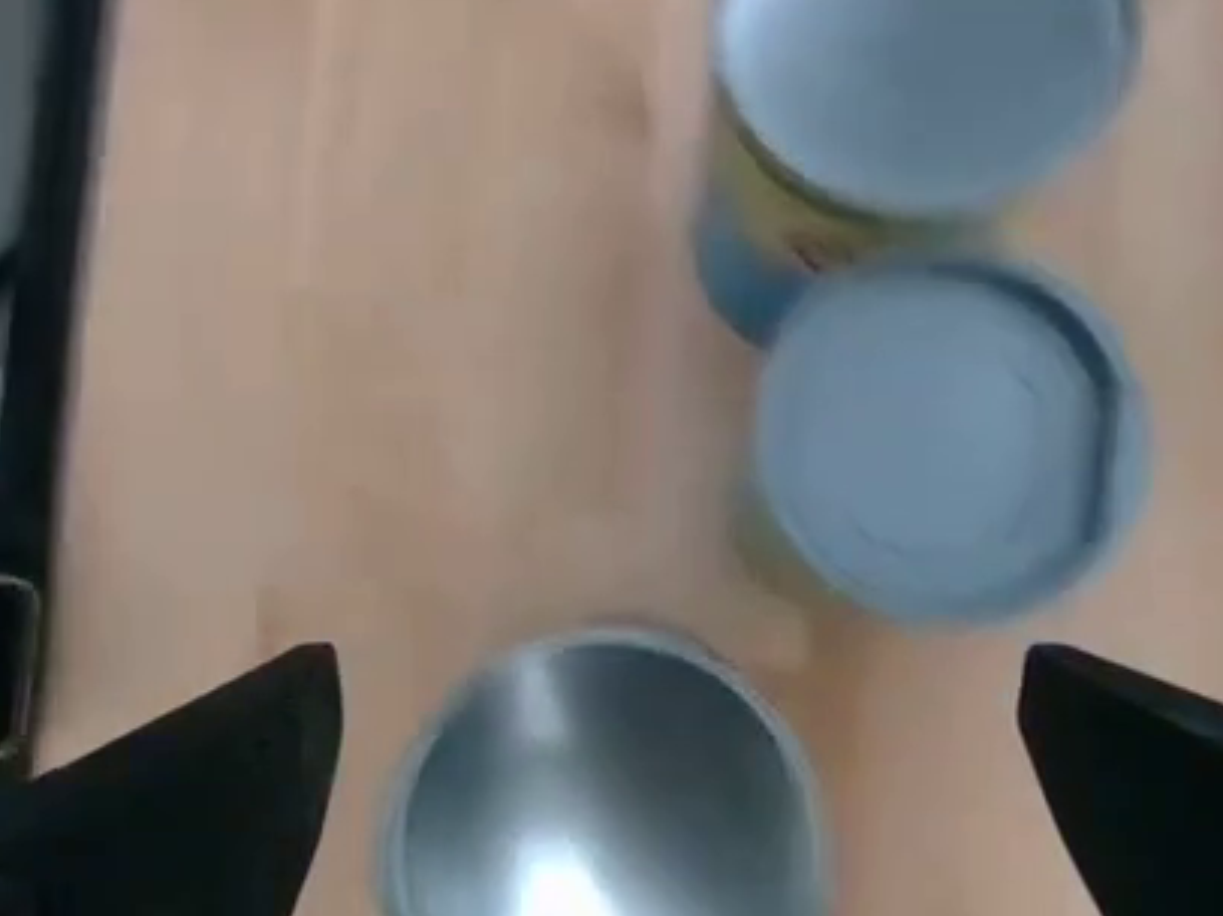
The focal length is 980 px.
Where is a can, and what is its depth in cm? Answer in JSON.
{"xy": [944, 495], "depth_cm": 16.7}
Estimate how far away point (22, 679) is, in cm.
23.6
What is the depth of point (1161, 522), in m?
0.237
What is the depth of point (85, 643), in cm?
24.4
